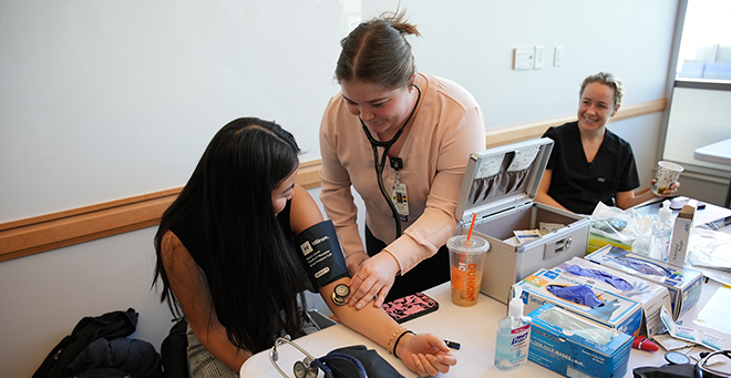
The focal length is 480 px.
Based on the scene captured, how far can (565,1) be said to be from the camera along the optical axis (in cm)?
302

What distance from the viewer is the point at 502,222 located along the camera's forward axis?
57.1 inches

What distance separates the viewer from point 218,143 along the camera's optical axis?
45.6 inches

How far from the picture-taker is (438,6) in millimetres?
2469

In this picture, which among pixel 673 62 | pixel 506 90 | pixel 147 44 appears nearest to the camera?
pixel 147 44

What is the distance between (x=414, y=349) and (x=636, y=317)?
0.50 meters

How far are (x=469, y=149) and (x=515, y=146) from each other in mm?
128

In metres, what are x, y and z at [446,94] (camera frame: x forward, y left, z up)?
(1.40, -0.24, 0.28)

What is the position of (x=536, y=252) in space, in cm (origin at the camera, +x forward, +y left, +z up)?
(124, -44, -16)

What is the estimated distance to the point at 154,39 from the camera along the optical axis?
1758mm

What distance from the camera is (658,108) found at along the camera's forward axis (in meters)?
3.87

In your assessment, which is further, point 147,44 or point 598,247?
point 147,44

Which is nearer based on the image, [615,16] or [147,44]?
[147,44]

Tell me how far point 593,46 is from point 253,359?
3.17 m

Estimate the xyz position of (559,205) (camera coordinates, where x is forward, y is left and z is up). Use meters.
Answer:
(2.17, -0.89, -0.08)

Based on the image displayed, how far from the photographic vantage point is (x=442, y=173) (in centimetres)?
139

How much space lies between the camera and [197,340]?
1.37 meters

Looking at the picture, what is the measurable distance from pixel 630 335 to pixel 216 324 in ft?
3.28

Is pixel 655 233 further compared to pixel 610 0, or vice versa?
pixel 610 0

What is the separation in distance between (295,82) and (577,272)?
1424mm

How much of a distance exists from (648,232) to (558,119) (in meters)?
1.90

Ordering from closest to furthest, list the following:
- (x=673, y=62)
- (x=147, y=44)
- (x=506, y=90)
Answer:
(x=147, y=44)
(x=506, y=90)
(x=673, y=62)

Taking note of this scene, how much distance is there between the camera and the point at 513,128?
9.71ft
